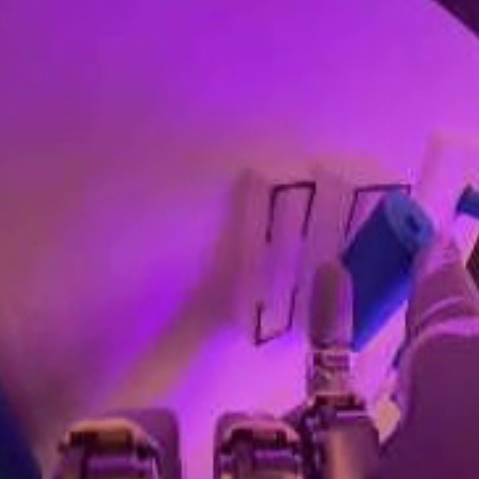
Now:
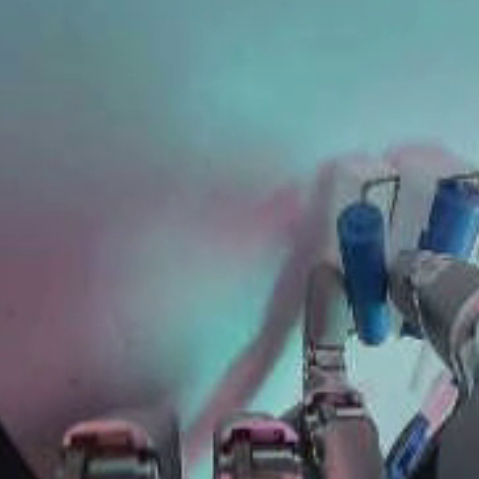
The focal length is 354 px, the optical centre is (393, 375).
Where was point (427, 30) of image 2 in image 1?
[355, 38]
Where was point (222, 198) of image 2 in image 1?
[128, 195]
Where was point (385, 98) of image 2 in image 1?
[306, 104]
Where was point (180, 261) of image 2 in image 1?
[84, 255]
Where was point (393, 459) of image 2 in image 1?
hidden
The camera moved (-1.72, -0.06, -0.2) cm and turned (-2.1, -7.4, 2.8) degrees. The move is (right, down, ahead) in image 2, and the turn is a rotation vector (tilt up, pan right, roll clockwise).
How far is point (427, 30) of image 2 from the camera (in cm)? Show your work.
Same point in image 1: (355, 38)
Lens distortion: too large to triangulate
Estimated depth ≈ 10.4 cm
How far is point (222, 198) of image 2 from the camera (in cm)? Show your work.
Same point in image 1: (128, 195)
Lens distortion: too large to triangulate
Estimated depth ≈ 8.3 cm
